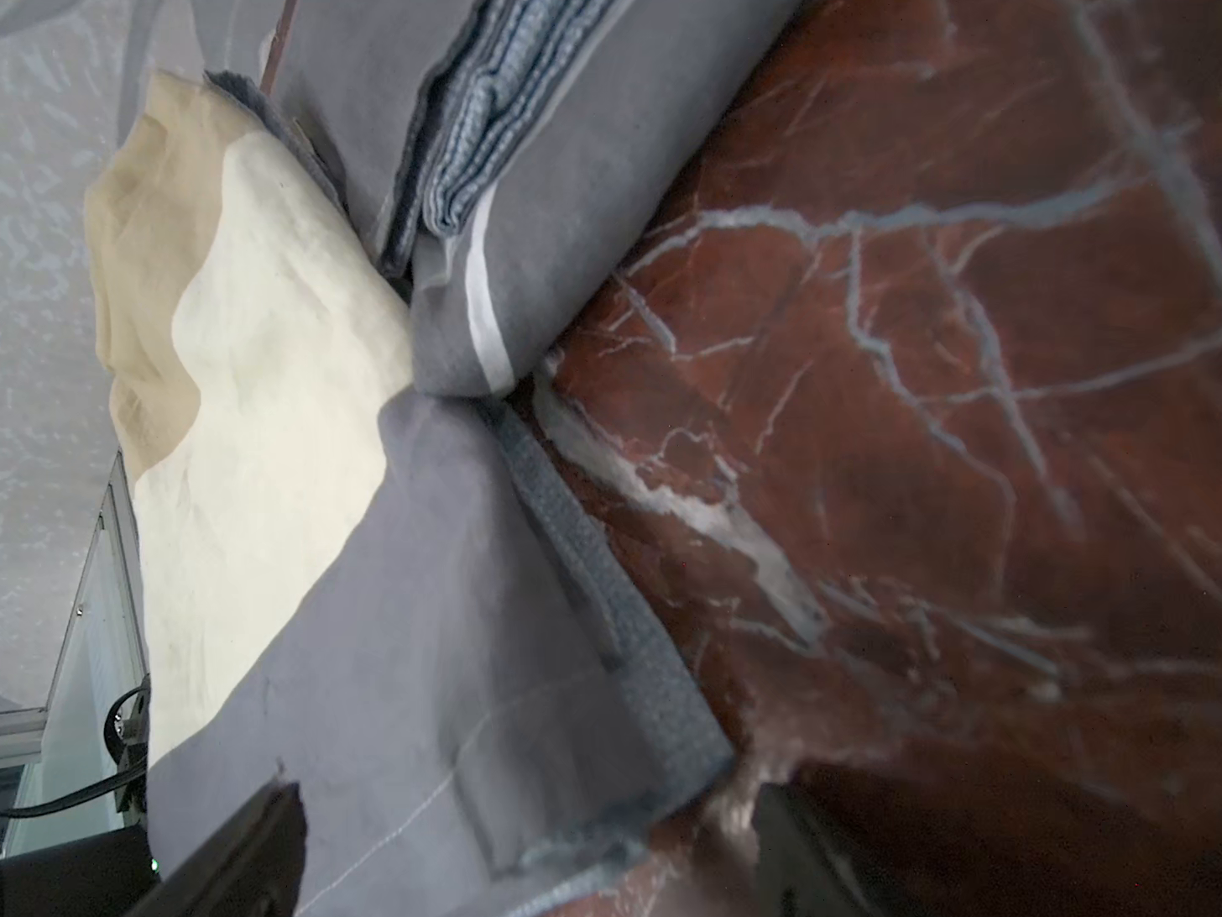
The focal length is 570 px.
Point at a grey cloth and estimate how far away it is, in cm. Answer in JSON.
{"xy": [474, 704], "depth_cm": 11.0}
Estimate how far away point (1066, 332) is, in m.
0.079
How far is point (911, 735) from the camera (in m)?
0.086
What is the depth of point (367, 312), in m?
0.153
